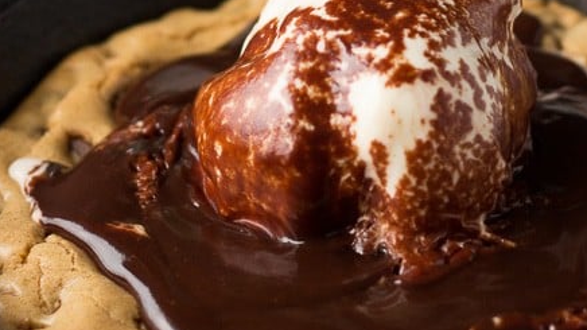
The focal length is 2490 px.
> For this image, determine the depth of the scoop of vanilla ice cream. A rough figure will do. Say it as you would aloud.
forty-one centimetres
